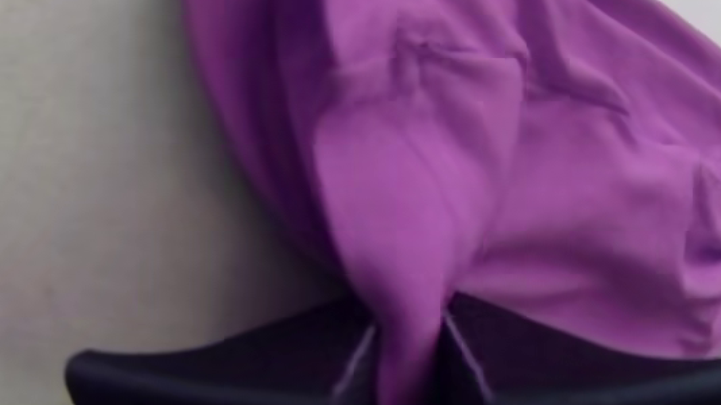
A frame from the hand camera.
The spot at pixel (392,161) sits 94 millimeters from the camera.
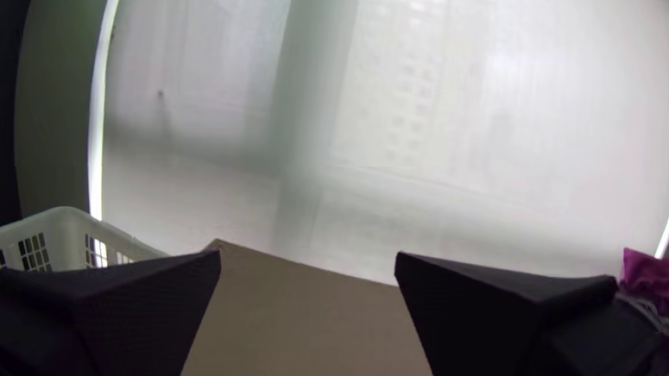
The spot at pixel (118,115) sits 569 millimeters from the camera.
